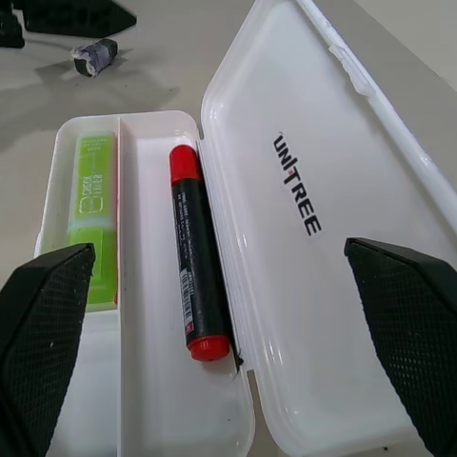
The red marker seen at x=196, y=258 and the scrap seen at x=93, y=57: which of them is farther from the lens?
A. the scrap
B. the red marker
A.
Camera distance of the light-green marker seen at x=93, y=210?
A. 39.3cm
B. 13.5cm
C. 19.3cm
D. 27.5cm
C.
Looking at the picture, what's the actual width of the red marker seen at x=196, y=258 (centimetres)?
1.9cm
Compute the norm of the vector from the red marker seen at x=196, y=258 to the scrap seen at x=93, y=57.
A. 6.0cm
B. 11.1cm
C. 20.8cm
C.
